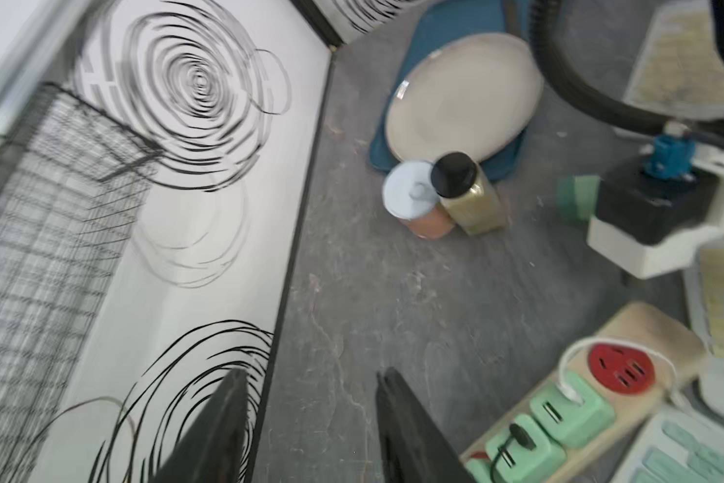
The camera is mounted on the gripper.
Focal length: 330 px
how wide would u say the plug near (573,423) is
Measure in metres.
Somewhere near 0.041 metres.

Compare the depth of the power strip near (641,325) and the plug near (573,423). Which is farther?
That would be the power strip.

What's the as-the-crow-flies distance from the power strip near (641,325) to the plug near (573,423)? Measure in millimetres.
100 millimetres or so.

